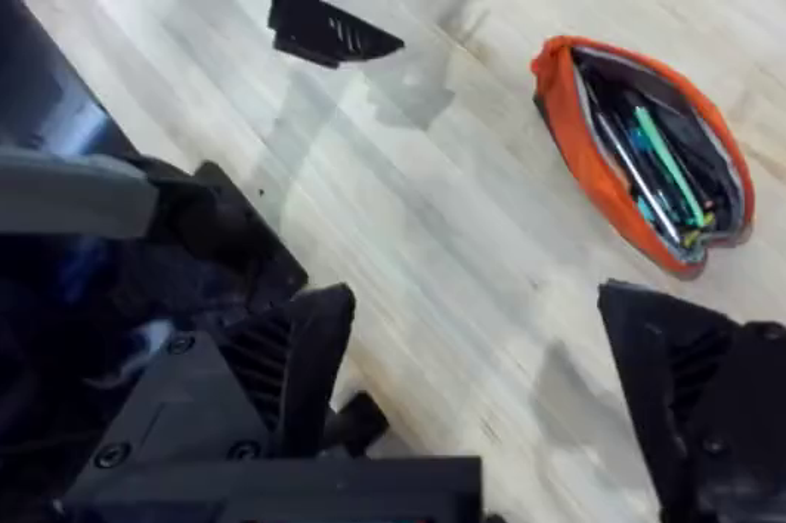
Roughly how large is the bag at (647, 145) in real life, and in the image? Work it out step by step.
Actual size ~ 20.6 cm
Edges: (567, 37), (720, 244)
Size in the image = sqrt((720 - 567)**2 + (244 - 37)**2) = 257 px
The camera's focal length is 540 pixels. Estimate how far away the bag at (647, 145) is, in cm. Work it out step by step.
Distance = focal length * actual size / size in the image = 540 * 20.6 / 257 = 43.3 cm
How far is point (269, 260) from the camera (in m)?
0.586
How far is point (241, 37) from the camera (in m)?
0.650
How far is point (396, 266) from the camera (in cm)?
55.3
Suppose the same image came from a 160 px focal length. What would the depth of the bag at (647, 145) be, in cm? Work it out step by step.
Distance = focal length * actual size / size in the image = 160 * 20.6 / 257 = 12.8 cm
